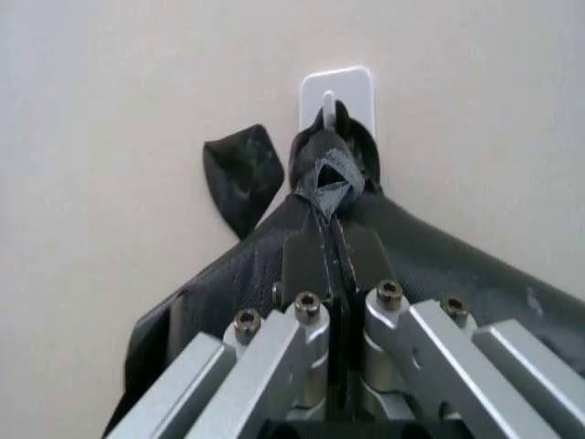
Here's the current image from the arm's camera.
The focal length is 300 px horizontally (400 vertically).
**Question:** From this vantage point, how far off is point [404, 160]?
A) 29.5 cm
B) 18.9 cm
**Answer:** B

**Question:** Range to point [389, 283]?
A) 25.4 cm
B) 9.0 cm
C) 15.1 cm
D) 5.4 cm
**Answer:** B

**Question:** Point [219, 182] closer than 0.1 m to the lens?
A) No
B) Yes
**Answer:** A

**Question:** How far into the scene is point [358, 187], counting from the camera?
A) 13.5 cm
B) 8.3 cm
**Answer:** A

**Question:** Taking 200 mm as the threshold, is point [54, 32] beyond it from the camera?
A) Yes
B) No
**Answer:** A

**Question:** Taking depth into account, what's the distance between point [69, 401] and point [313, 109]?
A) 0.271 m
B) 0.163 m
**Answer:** A

